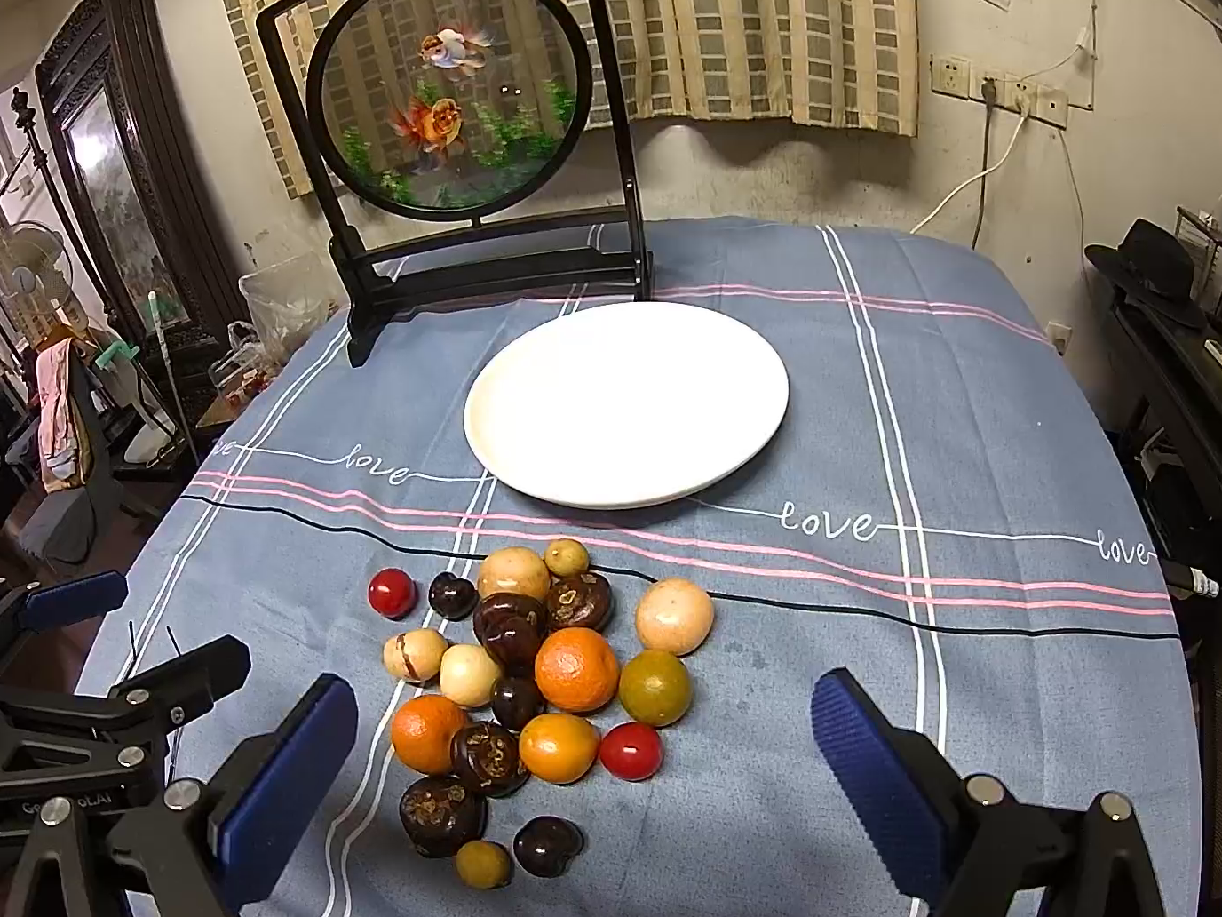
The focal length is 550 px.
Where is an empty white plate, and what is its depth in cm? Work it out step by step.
Position in the image: (629, 403)
Endpoints: (463, 426), (788, 385)
Size in the image = sqrt((788 - 463)^2 + (426 - 385)^2) = 328 px
Real size ≈ 25.5 cm
Depth = focal length * real size / size in the image = 550 * 25.5 / 328 = 42.8 cm
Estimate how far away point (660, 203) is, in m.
1.056
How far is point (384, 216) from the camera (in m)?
1.196
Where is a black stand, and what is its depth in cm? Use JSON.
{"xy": [451, 82], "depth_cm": 39.3}
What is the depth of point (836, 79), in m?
0.635
